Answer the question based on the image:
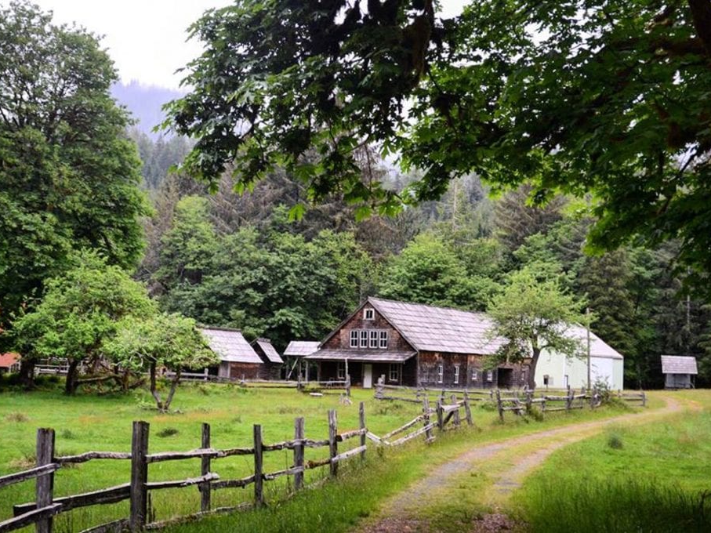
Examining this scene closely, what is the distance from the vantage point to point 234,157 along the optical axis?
9029mm

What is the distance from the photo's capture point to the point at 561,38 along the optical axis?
340 inches

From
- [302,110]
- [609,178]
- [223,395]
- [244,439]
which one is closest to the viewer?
[302,110]

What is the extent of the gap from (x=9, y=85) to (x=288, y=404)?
75.8ft

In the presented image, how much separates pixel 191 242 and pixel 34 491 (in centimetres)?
5895

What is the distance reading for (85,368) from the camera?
3916 centimetres

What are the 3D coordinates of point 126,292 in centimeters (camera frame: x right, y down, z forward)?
(-1194, 137, 3388)

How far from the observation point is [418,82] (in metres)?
8.39

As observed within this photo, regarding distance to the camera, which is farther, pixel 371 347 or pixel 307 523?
pixel 371 347

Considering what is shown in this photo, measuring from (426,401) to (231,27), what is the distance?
16044 mm

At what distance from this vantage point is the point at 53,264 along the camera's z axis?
35.2 meters

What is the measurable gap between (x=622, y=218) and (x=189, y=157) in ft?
21.1

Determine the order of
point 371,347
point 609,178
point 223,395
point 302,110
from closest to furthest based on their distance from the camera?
point 302,110
point 609,178
point 223,395
point 371,347

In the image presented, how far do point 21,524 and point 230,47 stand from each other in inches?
249

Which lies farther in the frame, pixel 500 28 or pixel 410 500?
pixel 410 500

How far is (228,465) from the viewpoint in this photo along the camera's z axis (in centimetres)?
1600

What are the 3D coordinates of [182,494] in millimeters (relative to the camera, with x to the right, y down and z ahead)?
(-3166, 4173, 11889)

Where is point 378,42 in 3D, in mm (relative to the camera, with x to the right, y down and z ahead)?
(274, -2711, 7933)

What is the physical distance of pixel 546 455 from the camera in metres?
18.2

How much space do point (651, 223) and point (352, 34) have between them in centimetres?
458

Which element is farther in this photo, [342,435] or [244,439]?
[244,439]

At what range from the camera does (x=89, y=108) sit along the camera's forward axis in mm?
37713

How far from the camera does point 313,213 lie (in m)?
76.3
